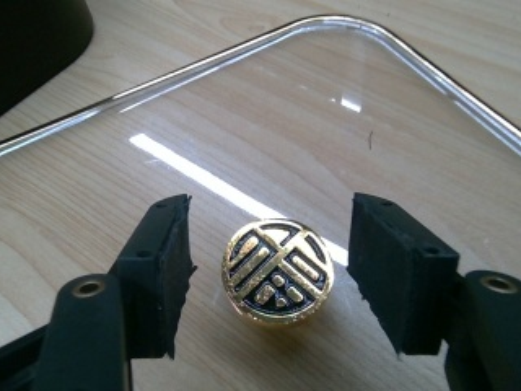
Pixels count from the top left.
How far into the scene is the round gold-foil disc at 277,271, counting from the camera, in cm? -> 10.3 cm.
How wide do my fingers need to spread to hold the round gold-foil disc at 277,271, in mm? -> 32 mm.
